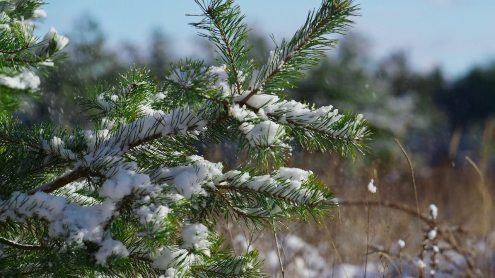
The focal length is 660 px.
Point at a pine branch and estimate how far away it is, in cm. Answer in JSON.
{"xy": [61, 181], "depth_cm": 107.9}
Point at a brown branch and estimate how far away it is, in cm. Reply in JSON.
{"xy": [388, 205], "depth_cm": 166.3}
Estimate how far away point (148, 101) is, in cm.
119.9
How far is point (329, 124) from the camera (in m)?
1.055
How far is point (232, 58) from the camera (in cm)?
103.8
